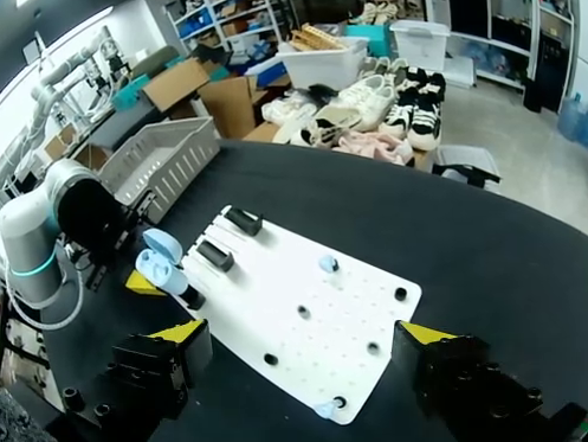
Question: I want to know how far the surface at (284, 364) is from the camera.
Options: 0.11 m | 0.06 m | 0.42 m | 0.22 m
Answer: 0.22 m

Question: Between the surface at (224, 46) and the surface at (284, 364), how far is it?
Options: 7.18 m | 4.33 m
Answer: 4.33 m

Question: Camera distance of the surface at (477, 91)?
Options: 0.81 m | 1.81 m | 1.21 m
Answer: 1.81 m

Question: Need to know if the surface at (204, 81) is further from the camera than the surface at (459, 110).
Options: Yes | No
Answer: No

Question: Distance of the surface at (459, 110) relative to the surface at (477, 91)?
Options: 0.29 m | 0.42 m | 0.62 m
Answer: 0.62 m

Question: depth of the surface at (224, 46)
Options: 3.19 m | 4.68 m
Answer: 3.19 m

